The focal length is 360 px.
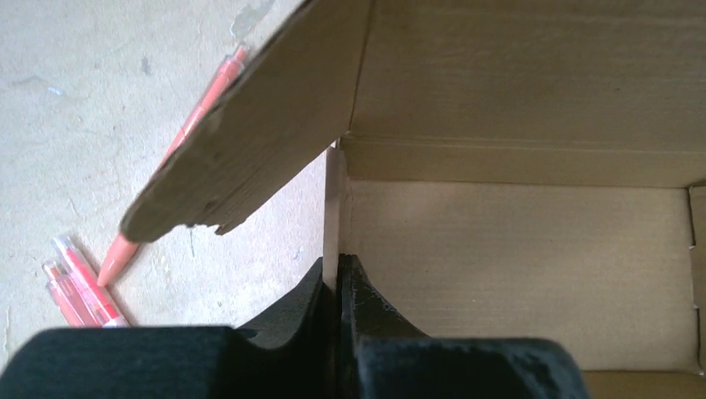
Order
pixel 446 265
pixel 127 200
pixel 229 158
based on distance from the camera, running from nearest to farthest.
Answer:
1. pixel 229 158
2. pixel 446 265
3. pixel 127 200

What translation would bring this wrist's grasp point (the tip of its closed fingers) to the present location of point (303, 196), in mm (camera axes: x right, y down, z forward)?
(-21, -27, 41)

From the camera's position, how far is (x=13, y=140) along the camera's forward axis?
0.20 m

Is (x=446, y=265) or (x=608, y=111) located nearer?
(x=608, y=111)

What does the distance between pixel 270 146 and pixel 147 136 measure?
15.0 centimetres

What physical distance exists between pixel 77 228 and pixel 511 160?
0.728 ft

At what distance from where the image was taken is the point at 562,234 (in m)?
0.17

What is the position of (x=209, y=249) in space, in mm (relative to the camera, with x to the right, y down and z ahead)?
(-79, 25, 188)

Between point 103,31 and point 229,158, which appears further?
point 103,31

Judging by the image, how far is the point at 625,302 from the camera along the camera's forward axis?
0.17m

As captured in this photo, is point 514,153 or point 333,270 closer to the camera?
point 333,270

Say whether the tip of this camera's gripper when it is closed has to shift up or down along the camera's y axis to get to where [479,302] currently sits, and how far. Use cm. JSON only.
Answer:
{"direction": "down", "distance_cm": 2.4}

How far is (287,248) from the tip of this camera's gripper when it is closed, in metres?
0.05

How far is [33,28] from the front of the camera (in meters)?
0.21

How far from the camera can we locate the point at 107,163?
0.641 ft

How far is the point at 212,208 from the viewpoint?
0.279ft

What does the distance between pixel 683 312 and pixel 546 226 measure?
7.7cm

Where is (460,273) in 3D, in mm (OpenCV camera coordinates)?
(49, 34, 172)

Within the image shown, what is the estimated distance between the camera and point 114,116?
198 millimetres

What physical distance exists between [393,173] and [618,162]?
92 millimetres

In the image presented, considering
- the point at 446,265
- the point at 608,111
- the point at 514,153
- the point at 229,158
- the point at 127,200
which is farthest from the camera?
the point at 127,200

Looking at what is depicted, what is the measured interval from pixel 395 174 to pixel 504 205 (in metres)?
0.06

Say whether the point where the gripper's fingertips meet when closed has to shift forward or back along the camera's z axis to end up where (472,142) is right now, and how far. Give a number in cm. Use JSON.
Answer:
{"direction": "back", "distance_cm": 1.9}

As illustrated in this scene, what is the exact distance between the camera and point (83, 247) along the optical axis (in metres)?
0.19

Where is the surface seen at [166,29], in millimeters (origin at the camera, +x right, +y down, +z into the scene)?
(-110, -99, 203)

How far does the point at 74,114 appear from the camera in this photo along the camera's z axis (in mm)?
199
